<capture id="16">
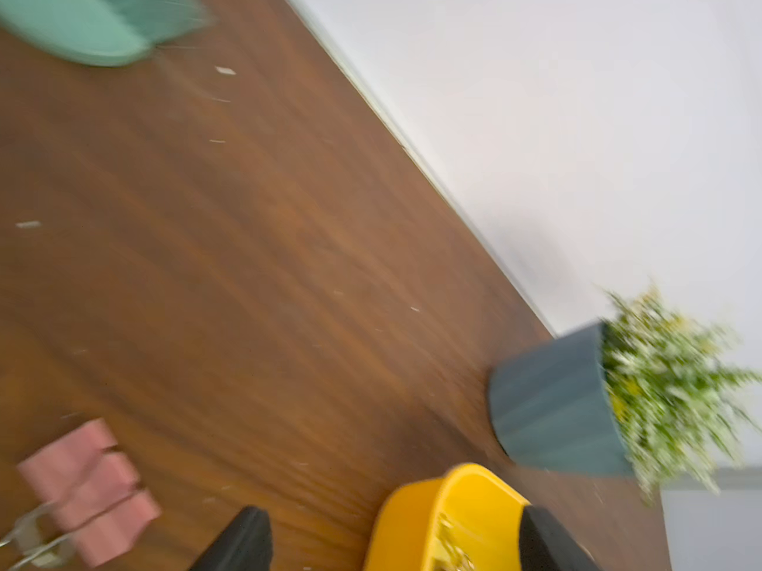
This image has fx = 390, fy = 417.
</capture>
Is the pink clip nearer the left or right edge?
Left.
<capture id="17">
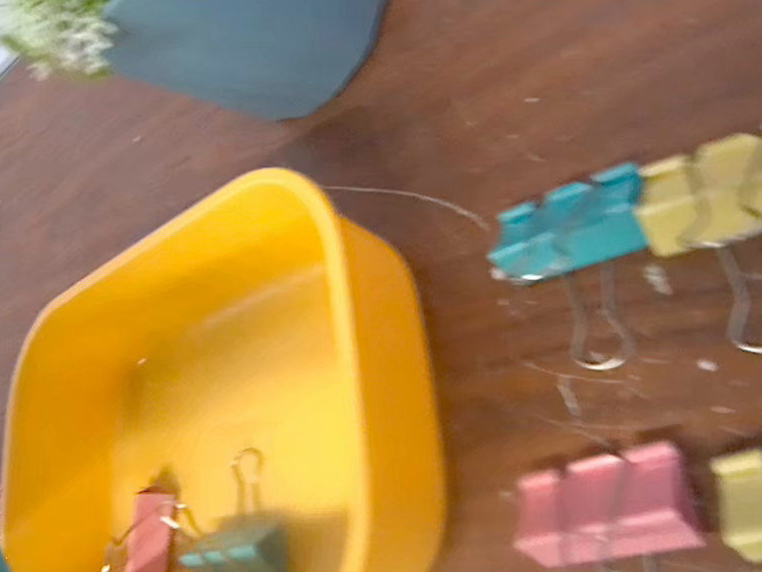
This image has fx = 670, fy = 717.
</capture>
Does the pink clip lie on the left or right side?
Right.
